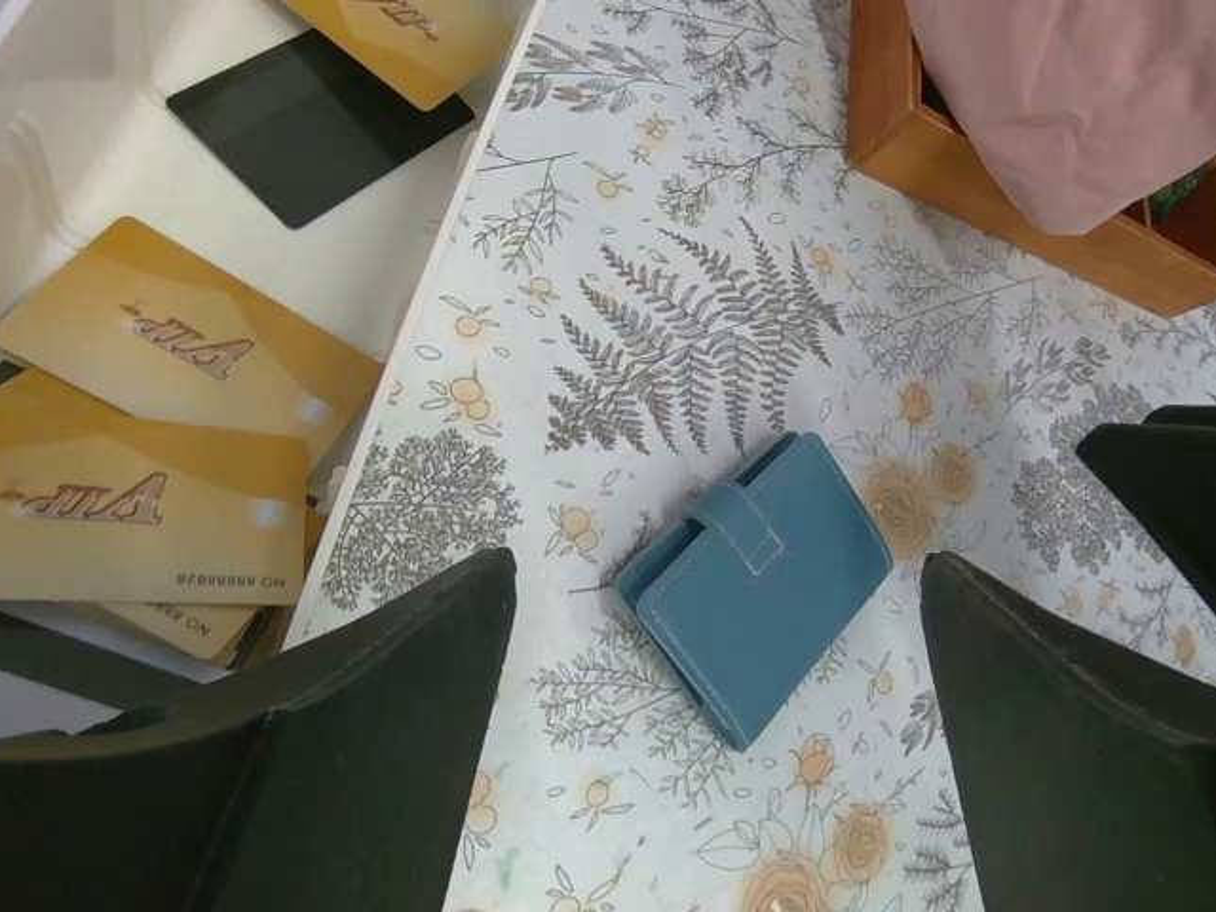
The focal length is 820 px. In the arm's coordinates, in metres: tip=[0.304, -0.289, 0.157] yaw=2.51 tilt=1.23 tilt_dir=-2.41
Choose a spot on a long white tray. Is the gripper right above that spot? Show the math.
Long white tray: pixel (37, 171)
Where the gripper would land: (499, 636)
Error right in the image ≈ -0.141 m
Error up in the image ≈ 0.111 m
Image right, in the arm's axes = (cos(yaw), sin(yaw)) = (cos(2.51), sin(2.51)) = (-0.807, 0.590)
Image up, in the arm's axes = (-sin(yaw), cos(yaw)) = (-0.590, -0.807)
Move = error right × image right + error up × image up = -0.141 × (-0.807, 0.590) + 0.111 × (-0.590, -0.807) = (0.048, -0.173) m
New position = tip + move = (0.304, -0.289) + (0.048, -0.173) = (0.352, -0.462) m
Distance to move = √(0.048² + (-0.173)²) = 0.180 m
Lined up (within 0.02 m)? 0.180 ≥ 0.02, so no
